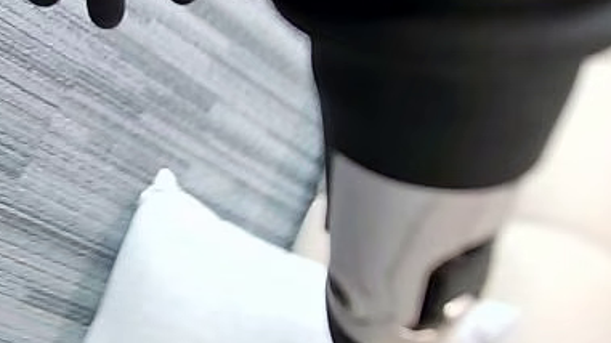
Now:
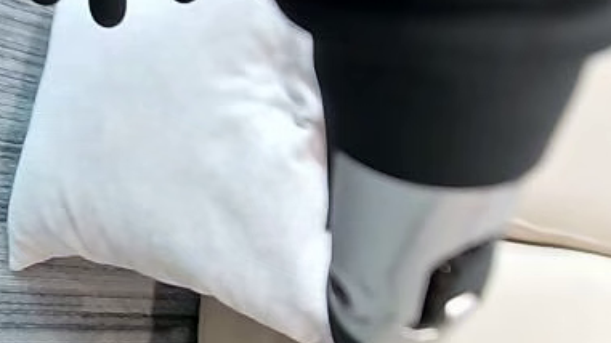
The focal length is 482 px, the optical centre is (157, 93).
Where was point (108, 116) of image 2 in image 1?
[197, 265]
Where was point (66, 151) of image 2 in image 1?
[148, 281]
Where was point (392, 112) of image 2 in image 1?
on the gripper
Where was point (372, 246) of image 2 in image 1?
on the gripper
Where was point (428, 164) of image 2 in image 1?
on the gripper
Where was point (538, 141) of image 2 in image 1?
on the gripper
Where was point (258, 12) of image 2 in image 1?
hidden
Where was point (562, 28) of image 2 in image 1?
on the gripper
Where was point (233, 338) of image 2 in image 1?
out of view
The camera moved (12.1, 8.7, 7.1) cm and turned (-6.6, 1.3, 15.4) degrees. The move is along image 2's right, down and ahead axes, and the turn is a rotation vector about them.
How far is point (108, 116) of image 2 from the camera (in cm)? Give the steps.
In image 1: (197, 265)
Lens distortion: small
With the camera's turn undone = (197, 265) rotated by (6.6, -1.3, -15.4) degrees = (220, 190)
Parallax in x = 220 - 108 = 112 px
Pixels from centre = 220 - 157 = 63 px
Depth = (focal length * move right - pixels from centre * move ahead) / parallax = (482 * 12.1 - 63 * 7.1) / 112 = (5832.2 - 447.3) / 112 = 5384.9 / 112 = 48.1 cm
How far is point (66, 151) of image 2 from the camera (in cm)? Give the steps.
In image 1: (148, 281)
Lens distortion: small
With the camera's turn undone = (148, 281) rotated by (6.6, -1.3, -15.4) degrees = (179, 217)
Parallax in x = 179 - 66 = 113 px
Pixels from centre = 179 - 157 = 22 px
Depth = (focal length * move right - pixels from centre * move ahead) / parallax = (482 * 12.1 - 22 * 7.1) / 113 = (5832.2 - 156.2) / 113 = 5676 / 113 = 50.2 cm
